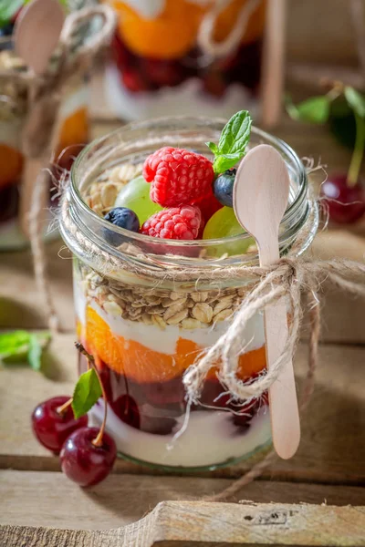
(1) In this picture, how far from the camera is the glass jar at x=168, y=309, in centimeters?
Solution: Somewhere near 38.4 cm.
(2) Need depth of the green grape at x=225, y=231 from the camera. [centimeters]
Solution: About 38.5 cm from the camera.
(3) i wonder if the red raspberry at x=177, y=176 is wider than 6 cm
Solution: No.
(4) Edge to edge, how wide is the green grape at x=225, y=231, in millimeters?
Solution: Probably around 16 mm.
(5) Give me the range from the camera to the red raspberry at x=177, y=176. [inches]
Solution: Approximately 14.9 in.
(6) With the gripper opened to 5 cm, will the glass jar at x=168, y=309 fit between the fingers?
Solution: No.
